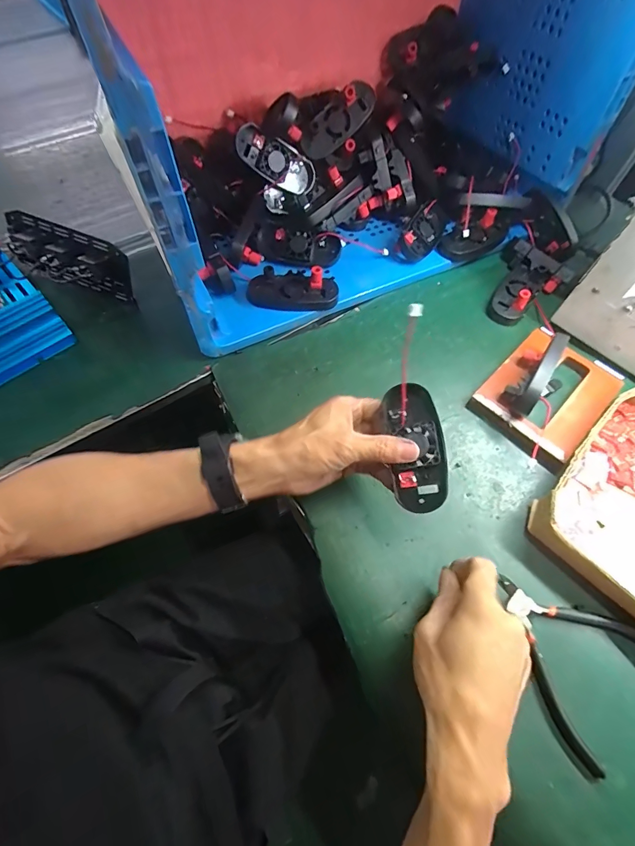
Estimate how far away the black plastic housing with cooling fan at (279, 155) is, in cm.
55.7
